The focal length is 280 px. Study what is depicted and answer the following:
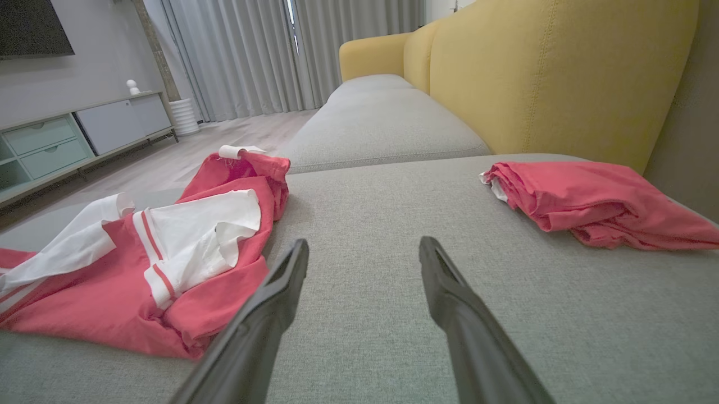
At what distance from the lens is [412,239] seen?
0.880 ft

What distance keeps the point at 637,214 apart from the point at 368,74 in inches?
106.45

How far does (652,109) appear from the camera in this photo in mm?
506

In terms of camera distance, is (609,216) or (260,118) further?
(260,118)

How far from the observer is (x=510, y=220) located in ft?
0.922

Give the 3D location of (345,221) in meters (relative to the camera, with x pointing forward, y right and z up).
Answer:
(0.306, -0.016, 0.003)

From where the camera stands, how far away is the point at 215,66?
335.7 centimetres

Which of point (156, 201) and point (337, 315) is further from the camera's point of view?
point (156, 201)

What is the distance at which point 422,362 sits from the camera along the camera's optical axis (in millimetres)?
175

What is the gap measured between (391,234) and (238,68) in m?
3.932

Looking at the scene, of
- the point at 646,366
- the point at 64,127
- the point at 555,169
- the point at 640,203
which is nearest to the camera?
the point at 646,366

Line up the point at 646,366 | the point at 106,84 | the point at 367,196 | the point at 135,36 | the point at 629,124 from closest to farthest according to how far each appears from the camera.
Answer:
the point at 646,366, the point at 367,196, the point at 629,124, the point at 106,84, the point at 135,36

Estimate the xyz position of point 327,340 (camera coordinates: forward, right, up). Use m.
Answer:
(0.193, -0.023, -0.081)

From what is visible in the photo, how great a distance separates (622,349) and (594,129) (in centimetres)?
54.2

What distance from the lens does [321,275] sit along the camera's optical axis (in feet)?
0.789

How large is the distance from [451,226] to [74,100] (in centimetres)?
311.0

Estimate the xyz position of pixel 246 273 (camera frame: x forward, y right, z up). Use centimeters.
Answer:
(21.7, -8.9, -3.9)

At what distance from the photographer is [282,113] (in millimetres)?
3495

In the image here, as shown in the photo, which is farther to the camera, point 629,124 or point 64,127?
point 64,127

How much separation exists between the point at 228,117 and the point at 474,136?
3.812 m

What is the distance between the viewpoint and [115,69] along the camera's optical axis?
2.443 m

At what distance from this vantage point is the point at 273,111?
3.605 meters

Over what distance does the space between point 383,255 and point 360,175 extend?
8.01 inches
